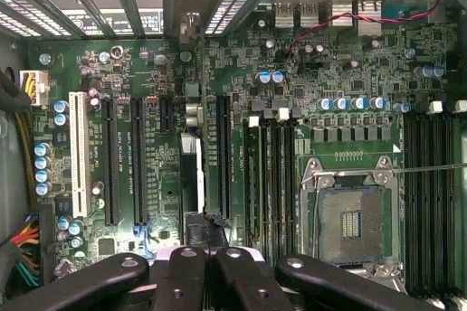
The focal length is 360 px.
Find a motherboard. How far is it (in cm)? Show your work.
Pixel: (248, 130)
Edge pixels: (36, 158), (455, 154)
Apparent span = √((455 − 36)² + (158 − 154)²) = 419 px
True span ≈ 31.1 cm
Depth = focal length × true span / apparent span = 360 × 31.1 / 419 = 26.7 cm
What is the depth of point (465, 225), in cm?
27.1
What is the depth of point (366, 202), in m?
0.267
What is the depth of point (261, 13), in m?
0.255
